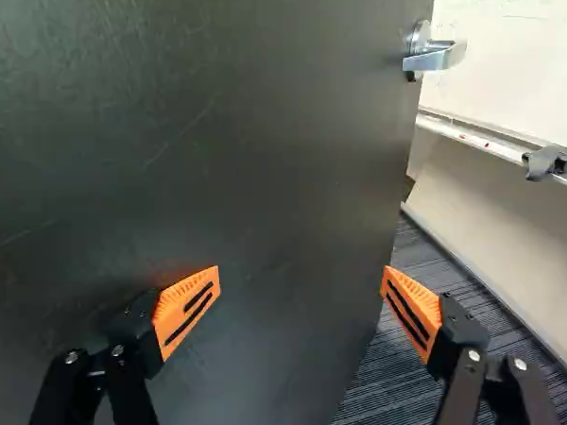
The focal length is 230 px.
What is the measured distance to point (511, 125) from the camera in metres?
0.70

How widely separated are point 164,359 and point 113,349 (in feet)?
0.11

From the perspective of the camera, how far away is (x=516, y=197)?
2.721 ft

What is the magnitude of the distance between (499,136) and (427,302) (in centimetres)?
96.6

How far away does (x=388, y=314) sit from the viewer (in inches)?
38.83

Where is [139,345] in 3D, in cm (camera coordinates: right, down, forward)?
(-7.0, 6.4, 10.7)

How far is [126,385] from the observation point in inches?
3.48

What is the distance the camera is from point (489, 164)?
0.93m

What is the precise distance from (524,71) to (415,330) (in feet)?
3.16

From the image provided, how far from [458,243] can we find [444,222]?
0.455ft

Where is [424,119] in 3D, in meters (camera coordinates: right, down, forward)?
(0.686, -0.454, 1.077)

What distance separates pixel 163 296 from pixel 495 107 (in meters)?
1.09

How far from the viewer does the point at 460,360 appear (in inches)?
3.62

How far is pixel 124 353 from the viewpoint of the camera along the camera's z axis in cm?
10.1

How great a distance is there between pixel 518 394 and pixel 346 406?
91.6cm

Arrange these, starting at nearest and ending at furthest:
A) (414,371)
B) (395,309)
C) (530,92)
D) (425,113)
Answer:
(395,309) → (530,92) → (414,371) → (425,113)

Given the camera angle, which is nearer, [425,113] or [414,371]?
[414,371]

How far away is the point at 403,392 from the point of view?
746 mm

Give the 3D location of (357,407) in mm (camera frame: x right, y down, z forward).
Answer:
(260, 684, 736)

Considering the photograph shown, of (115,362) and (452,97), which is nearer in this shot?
(115,362)

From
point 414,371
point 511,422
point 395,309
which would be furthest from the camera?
point 414,371

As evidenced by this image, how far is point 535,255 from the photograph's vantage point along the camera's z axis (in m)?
0.78

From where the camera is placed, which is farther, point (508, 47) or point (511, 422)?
point (508, 47)
